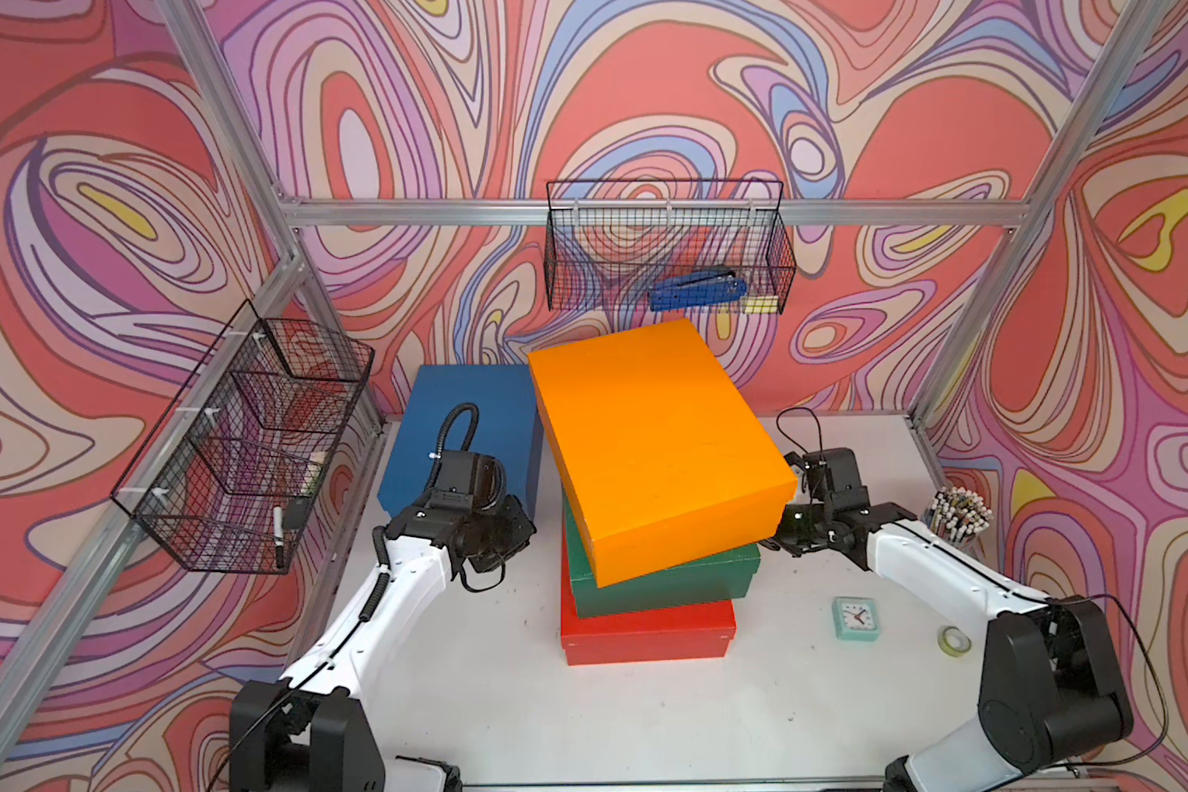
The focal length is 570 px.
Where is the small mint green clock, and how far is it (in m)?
(854, 619), 0.914 m
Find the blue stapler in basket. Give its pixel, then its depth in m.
(700, 288), 0.830 m
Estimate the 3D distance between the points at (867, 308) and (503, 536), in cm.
78.8
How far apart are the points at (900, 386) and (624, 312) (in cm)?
62.1
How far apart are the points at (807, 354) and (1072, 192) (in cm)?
46.5
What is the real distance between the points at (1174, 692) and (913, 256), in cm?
73.2
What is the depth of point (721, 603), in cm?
83.6
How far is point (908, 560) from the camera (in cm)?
58.4
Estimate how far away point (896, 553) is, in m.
0.599
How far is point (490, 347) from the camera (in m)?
1.139
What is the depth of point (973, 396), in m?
1.091
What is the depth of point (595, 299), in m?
1.060
